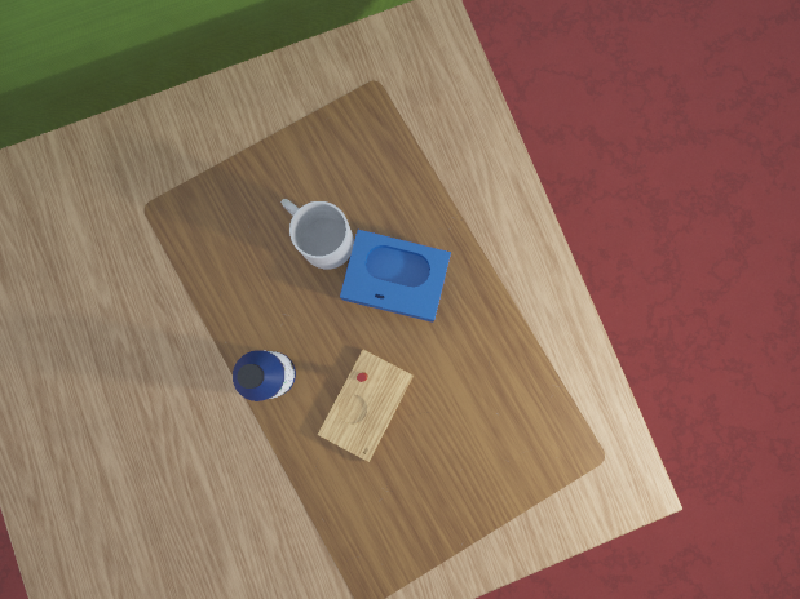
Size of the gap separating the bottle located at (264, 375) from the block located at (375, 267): 11.3 centimeters
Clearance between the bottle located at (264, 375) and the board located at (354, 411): 6.5 centimeters
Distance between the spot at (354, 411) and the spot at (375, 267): 20.4 centimeters
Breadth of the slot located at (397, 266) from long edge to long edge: 4.9 centimeters
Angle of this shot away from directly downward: 6 deg
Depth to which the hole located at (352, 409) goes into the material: 0.4 centimeters
